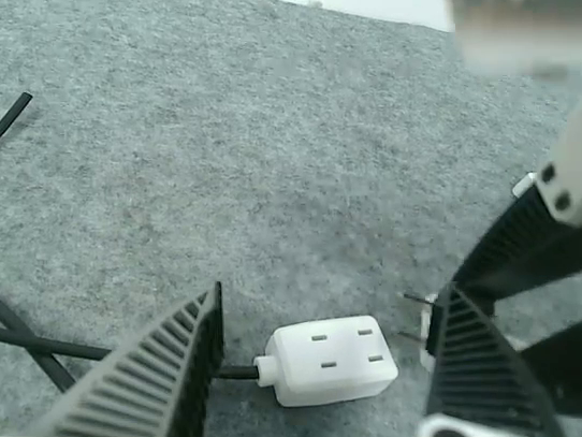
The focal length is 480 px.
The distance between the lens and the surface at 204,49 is 34.6 centimeters.
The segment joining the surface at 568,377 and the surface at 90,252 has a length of 18.3 centimeters.
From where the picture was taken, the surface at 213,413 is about 18.5 centimeters away.
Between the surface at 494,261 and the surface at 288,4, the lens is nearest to the surface at 494,261.
